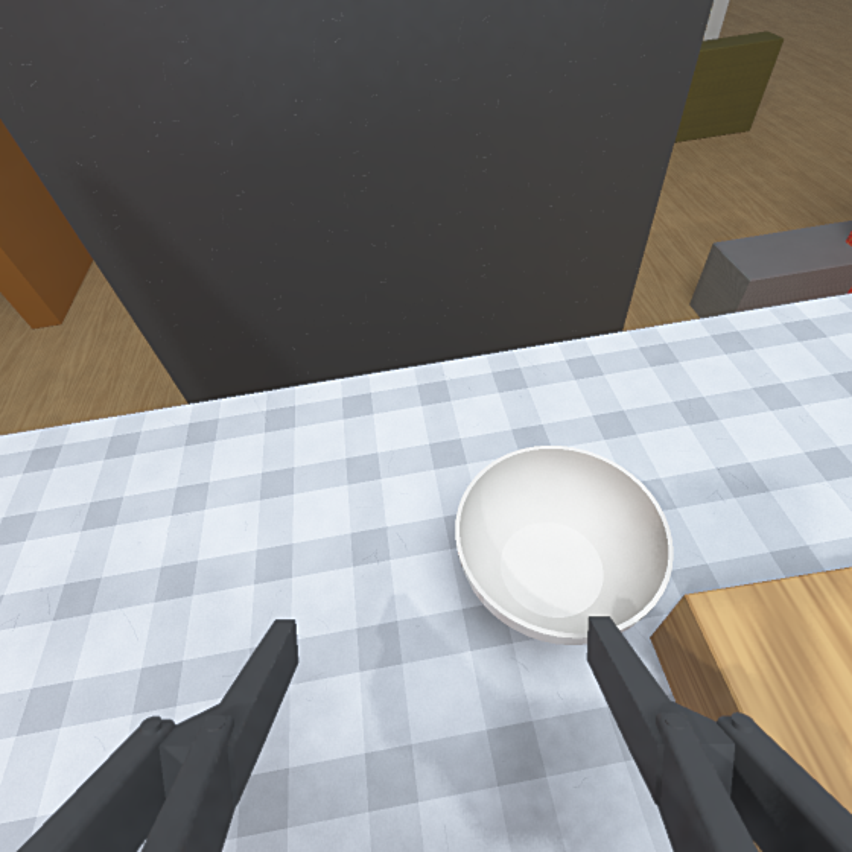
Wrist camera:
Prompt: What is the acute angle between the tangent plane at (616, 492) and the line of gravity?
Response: About 15°.

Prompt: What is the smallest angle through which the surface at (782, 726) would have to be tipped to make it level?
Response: About 0°.

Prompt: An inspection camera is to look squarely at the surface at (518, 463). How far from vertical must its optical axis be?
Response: About 83°.

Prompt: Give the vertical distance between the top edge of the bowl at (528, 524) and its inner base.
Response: About 3.5 cm.

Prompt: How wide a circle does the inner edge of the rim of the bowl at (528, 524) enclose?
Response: About 8.0 cm.

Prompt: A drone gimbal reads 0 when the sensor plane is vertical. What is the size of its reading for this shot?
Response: About 50°.

